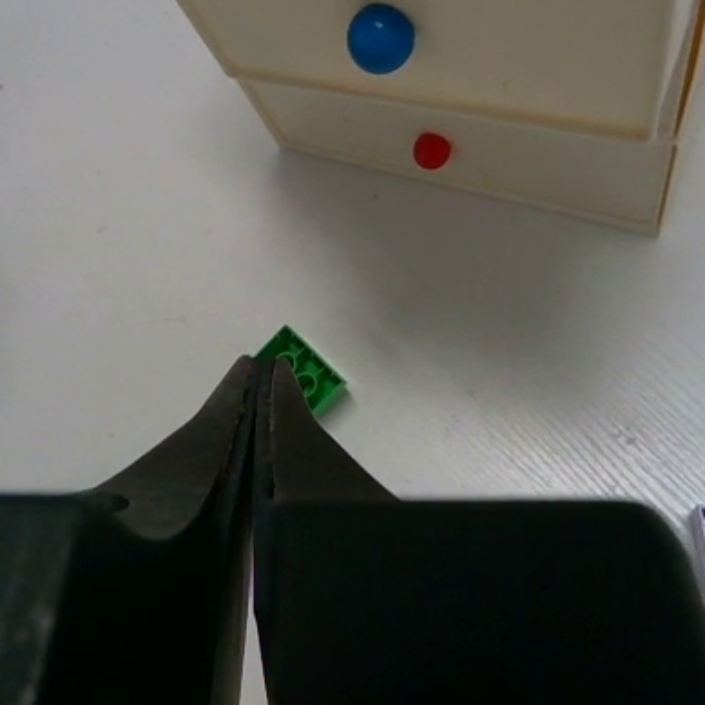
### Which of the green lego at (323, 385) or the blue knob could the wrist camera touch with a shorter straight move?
The blue knob.

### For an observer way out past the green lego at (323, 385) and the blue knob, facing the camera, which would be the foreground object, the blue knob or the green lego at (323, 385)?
The green lego.

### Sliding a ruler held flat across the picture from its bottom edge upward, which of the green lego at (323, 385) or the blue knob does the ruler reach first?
The green lego.

